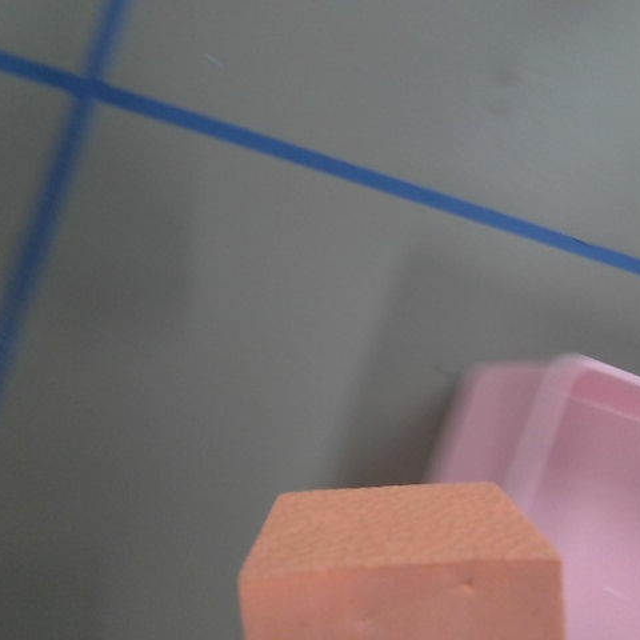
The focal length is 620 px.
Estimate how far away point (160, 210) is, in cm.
32.9
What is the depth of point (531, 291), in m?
0.40
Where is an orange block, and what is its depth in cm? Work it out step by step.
Location: (420, 560)
Edge pixels: (246, 561), (559, 561)
Apparent size = 559 - 246 = 313 px
Actual size ≈ 5.3 cm
Depth = focal length × actual size / apparent size = 620 × 5.3 / 313 = 10.5 cm
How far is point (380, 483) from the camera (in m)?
0.37
